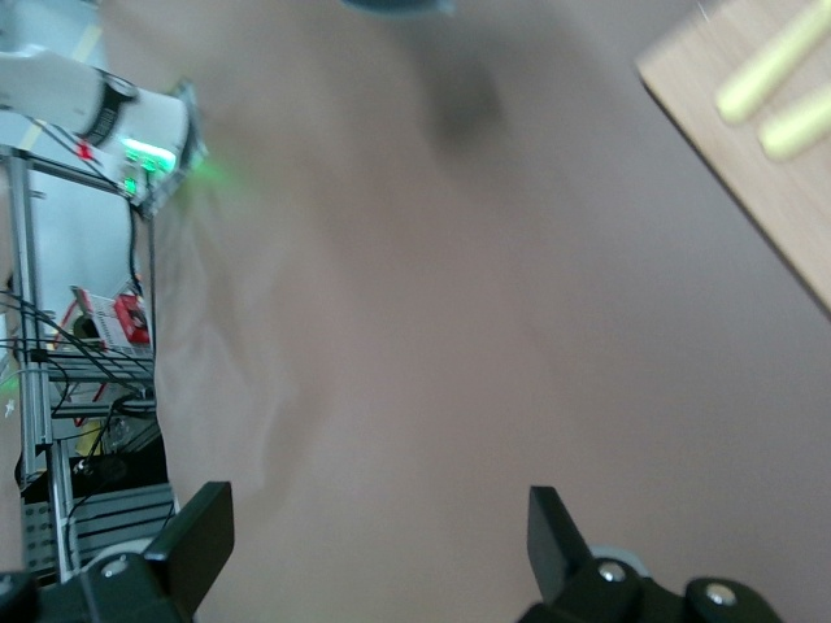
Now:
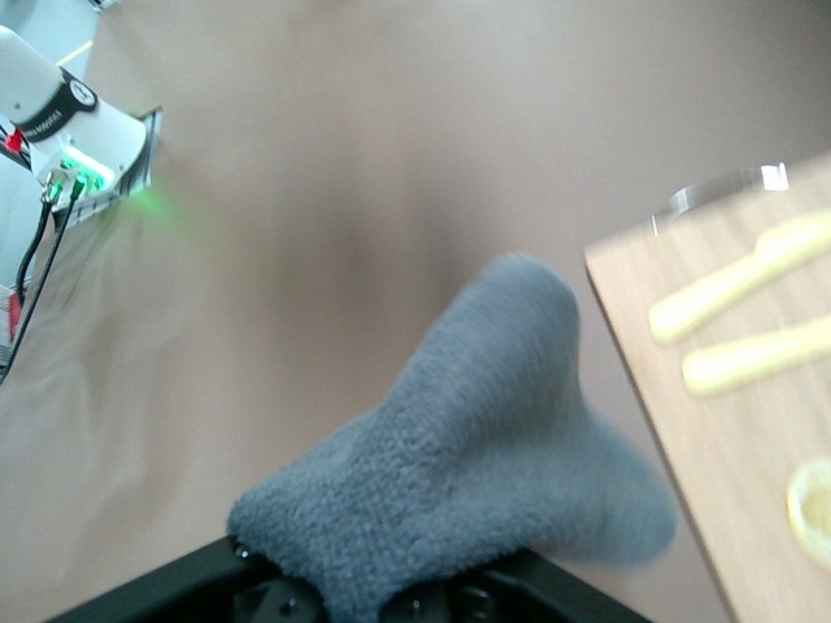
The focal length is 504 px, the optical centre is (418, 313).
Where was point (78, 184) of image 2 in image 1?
[149, 173]
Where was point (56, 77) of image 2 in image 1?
[94, 77]
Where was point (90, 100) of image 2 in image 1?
[130, 90]
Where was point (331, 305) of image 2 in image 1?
[409, 198]
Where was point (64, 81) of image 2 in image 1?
[101, 78]
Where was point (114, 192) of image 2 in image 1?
[179, 171]
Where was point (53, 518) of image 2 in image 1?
[239, 443]
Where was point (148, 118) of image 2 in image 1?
[181, 93]
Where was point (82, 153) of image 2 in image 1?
[141, 143]
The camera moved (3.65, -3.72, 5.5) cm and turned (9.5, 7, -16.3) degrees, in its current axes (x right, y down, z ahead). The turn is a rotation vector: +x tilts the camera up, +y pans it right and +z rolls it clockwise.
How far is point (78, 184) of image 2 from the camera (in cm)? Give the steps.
Same point in image 1: (149, 173)
Lens distortion: small
With the camera's turn undone = (149, 173) rotated by (-9.5, -7, 16.3) degrees = (121, 173)
Parallax in x = 121 - 78 = 43 px
Pixels from centre = 121 - 418 = -297 px
Depth = (focal length * move right - pixels from centre * move ahead) / parallax = (504 * 3.65 - (-297) * 5.5) / 43 = (1839.6 - (-1633.5)) / 43 = 3473.1 / 43 = 80.8 cm
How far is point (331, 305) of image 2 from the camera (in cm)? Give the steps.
Same point in image 1: (409, 198)
Lens distortion: small
With the camera's turn undone = (409, 198) rotated by (-9.5, -7, 16.3) degrees = (369, 275)
Parallax in x = 369 - 331 = 38 px
Pixels from centre = 369 - 418 = -49 px
Depth = (focal length * move right - pixels from centre * move ahead) / parallax = (504 * 3.65 - (-49) * 5.5) / 38 = (1839.6 - (-269.5)) / 38 = 2109.1 / 38 = 55.5 cm
